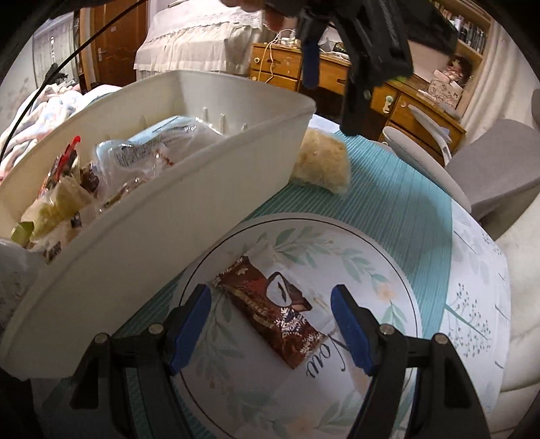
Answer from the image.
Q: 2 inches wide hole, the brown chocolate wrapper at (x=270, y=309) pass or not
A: yes
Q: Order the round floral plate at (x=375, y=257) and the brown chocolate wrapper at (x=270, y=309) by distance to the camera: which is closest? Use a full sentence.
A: Looking at the round floral plate at (x=375, y=257) and the brown chocolate wrapper at (x=270, y=309), what sits nearer the lens is the brown chocolate wrapper.
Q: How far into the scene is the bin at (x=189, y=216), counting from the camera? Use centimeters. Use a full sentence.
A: In camera coordinates, the bin at (x=189, y=216) has a depth of 10.7 centimeters.
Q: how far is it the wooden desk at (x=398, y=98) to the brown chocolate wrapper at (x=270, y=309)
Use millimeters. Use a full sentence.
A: The wooden desk at (x=398, y=98) and the brown chocolate wrapper at (x=270, y=309) are 977 millimeters apart.
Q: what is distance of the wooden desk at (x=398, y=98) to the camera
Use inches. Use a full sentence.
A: The depth of the wooden desk at (x=398, y=98) is 24.6 inches.
